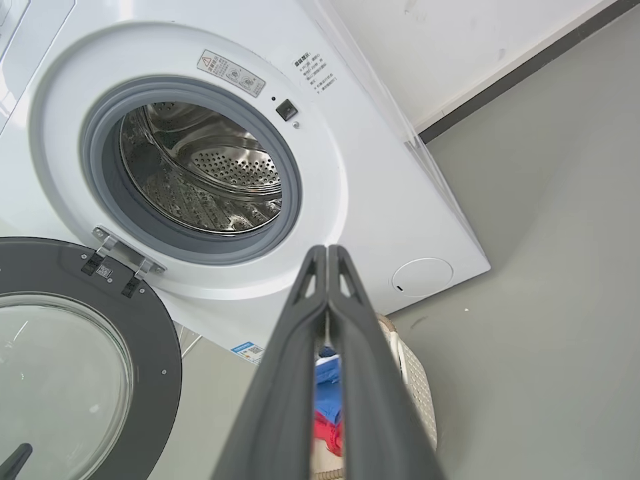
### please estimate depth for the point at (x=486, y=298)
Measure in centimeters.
61.4 centimeters

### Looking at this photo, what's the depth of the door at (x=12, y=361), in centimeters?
45.3 centimeters

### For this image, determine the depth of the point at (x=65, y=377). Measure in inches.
19.3 inches

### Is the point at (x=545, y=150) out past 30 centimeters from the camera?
Yes

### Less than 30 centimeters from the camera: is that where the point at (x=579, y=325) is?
No

